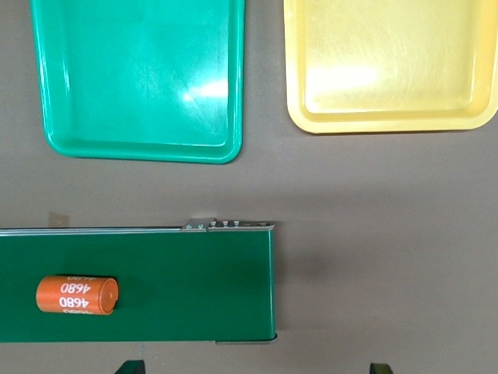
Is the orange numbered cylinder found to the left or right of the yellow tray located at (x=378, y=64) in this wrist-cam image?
Left.
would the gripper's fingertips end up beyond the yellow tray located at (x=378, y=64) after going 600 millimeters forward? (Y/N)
Y.
